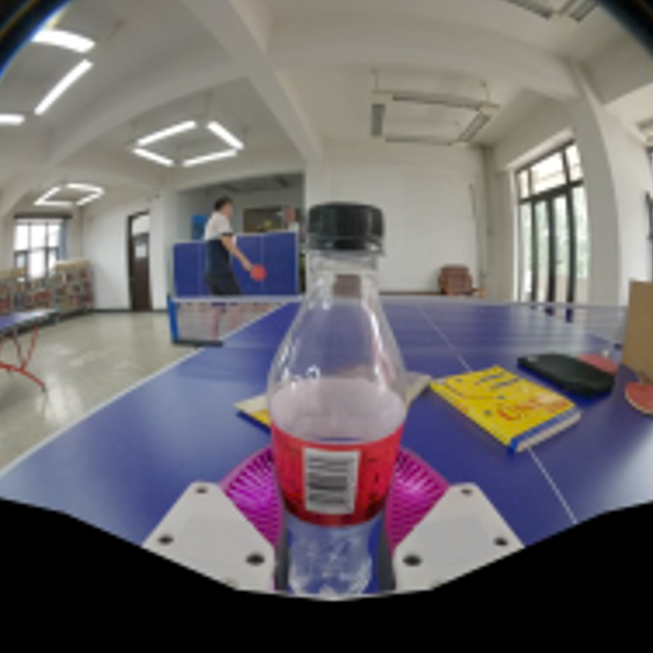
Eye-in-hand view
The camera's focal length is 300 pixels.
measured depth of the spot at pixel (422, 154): 18 feet.
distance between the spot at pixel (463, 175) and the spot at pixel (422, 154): 3 feet.
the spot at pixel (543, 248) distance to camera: 13 feet.
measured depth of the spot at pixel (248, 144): 18 feet.
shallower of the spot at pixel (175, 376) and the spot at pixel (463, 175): The spot at pixel (175, 376).
